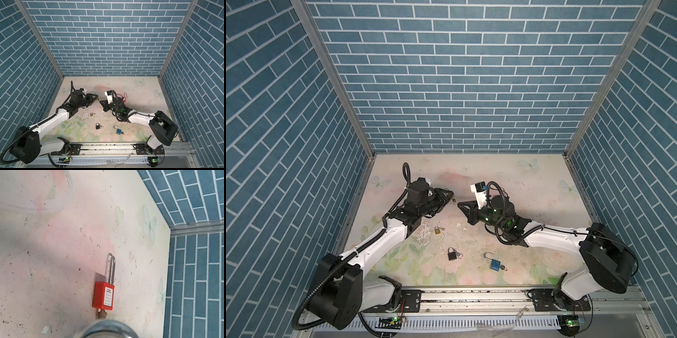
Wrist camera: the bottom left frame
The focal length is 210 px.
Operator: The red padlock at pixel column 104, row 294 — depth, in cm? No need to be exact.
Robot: 37 cm.
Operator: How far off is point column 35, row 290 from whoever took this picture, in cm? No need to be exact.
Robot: 27 cm.
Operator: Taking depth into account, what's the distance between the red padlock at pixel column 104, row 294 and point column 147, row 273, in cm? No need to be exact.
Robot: 27 cm.
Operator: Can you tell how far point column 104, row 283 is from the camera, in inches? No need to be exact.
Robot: 15 in.
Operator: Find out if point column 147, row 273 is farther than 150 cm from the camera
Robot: No.
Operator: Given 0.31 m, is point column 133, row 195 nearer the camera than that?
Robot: No.
